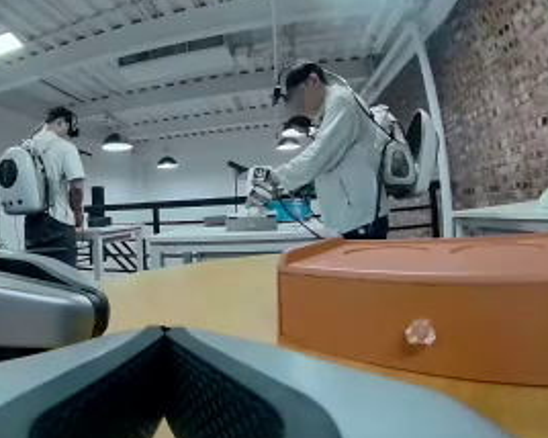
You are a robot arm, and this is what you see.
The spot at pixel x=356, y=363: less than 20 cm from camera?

No

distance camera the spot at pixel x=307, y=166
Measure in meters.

The spot at pixel x=307, y=166 has a depth from the camera of 1.242 m.

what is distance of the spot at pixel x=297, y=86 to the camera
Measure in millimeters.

Seen from the camera, the spot at pixel x=297, y=86 lies at a depth of 1339 mm.

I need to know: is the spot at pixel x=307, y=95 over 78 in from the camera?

No

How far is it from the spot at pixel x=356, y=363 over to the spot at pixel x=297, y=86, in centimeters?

The real-world distance between the spot at pixel x=356, y=363 and the spot at pixel x=297, y=86 is approximately 124.5 cm.

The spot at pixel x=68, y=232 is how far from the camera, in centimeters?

The estimated depth of the spot at pixel x=68, y=232 from the camera is 163.7 cm.

